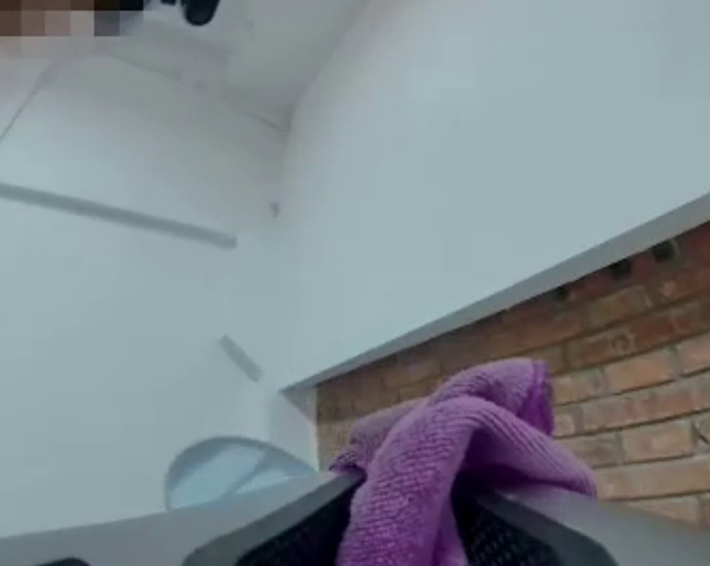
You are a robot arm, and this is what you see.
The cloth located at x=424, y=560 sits 7 centimetres from the camera.
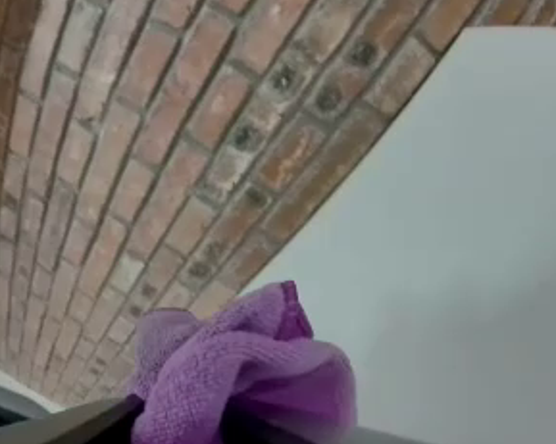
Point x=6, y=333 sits 62 centimetres from the camera.
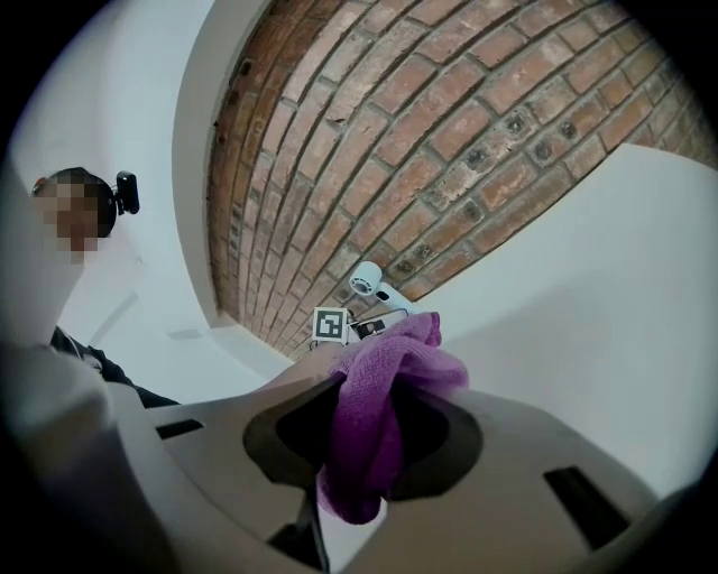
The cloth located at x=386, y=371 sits 9 centimetres from the camera.
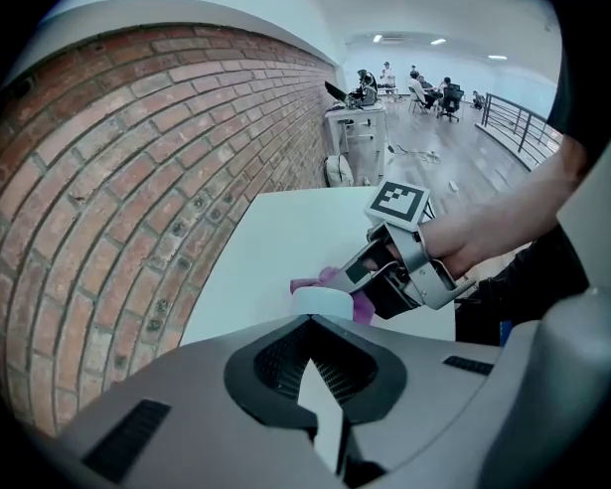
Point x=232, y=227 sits 49 centimetres from the camera.
